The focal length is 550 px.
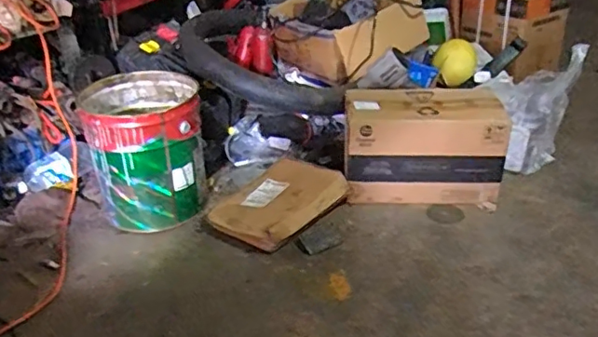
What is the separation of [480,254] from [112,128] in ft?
2.93

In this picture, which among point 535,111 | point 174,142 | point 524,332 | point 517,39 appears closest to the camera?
point 524,332

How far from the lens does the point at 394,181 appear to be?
1425mm

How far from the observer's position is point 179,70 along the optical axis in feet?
5.14

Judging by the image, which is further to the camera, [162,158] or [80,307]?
[162,158]

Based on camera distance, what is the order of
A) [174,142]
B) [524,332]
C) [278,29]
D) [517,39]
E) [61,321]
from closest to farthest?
[524,332] < [61,321] < [174,142] < [278,29] < [517,39]

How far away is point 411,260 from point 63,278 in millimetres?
803

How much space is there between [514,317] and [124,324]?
2.616ft

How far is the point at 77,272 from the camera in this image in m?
1.33

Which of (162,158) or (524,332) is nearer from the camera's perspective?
(524,332)

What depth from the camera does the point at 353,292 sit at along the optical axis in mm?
1177

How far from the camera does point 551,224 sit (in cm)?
133.0

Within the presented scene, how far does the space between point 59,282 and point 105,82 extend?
0.56 m

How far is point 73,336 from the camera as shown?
44.67 inches

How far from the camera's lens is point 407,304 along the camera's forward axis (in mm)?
1132

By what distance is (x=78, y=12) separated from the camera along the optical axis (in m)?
1.68

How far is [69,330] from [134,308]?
13.6 centimetres

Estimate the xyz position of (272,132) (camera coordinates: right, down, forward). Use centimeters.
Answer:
(-8.3, -11.2, 171.2)

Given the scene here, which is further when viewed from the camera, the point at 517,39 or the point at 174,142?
the point at 517,39

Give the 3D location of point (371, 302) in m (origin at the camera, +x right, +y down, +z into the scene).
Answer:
(0.151, 0.279, 1.148)

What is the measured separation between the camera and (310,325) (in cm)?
110.6

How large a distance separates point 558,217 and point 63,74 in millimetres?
1503

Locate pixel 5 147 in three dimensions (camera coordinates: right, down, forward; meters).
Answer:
(-0.844, -0.060, 1.577)
